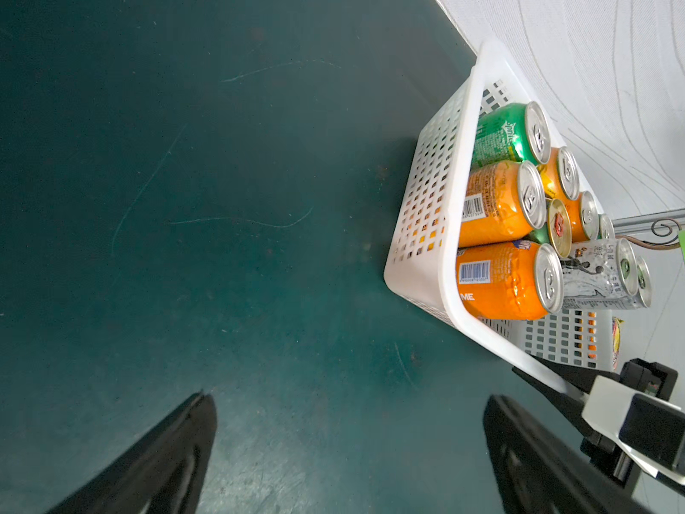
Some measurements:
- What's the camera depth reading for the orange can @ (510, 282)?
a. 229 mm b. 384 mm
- a
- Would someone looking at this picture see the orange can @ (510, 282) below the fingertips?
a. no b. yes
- a
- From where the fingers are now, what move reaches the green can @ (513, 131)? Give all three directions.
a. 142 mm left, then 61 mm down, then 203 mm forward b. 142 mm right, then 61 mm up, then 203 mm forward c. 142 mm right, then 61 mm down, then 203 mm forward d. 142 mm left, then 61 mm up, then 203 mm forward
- b
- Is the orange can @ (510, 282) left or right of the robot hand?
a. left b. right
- b
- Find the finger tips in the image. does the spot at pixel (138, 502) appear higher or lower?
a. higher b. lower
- b
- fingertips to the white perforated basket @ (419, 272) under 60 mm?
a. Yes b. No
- b
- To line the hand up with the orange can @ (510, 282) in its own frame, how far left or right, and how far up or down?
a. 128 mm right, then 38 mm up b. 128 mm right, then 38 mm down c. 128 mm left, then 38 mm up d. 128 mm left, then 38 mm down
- b
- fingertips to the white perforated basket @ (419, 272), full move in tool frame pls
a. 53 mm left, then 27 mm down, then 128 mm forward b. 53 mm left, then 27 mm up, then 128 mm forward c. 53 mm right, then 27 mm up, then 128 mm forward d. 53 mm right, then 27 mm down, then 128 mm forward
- d
